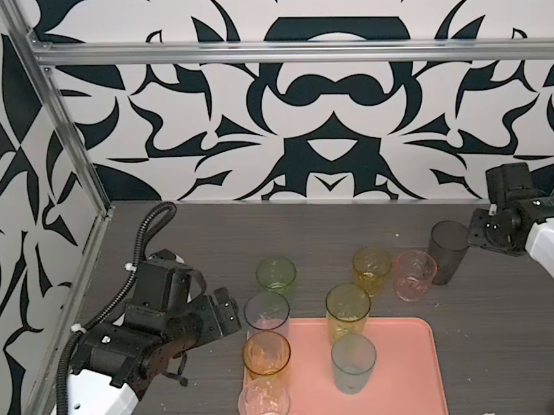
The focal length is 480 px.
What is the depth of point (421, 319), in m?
1.008
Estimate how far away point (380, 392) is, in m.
0.915
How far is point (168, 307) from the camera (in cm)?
57.5
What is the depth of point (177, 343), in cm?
60.2
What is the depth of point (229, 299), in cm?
70.0
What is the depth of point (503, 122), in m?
1.124
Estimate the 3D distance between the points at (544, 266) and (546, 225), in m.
0.054
